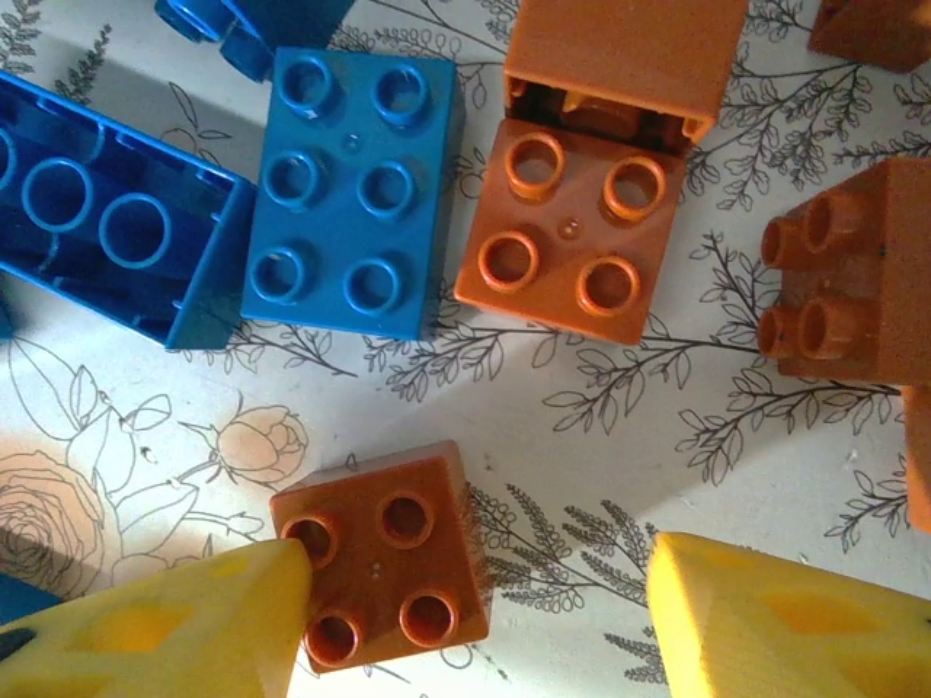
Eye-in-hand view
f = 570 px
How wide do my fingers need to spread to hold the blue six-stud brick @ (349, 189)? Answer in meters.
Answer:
Probably around 0.030 m.
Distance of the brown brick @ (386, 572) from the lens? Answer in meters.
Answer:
Close to 0.093 m.
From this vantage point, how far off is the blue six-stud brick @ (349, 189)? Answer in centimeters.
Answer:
9.5 cm, roughly.
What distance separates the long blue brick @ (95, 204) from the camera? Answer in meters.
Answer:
0.098 m or so.
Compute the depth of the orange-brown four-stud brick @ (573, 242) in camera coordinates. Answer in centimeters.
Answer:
Maybe 9.1 cm.
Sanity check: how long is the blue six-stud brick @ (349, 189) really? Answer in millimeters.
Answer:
Roughly 46 mm at its longest.
